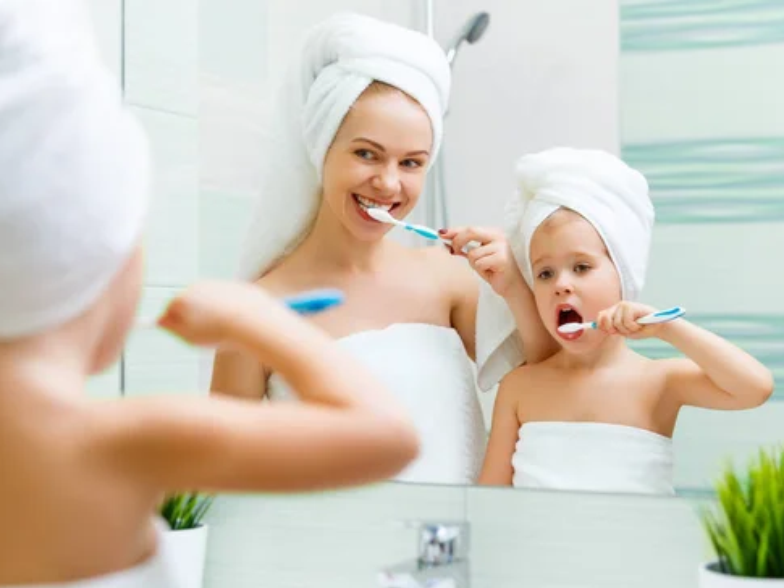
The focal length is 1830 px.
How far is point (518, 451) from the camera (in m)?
1.828
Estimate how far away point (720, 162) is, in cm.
174.2
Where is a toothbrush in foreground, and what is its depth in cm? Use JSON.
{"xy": [291, 302], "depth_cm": 131.7}
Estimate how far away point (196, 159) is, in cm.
200.3
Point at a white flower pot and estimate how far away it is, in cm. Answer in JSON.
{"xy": [188, 574], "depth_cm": 189.7}
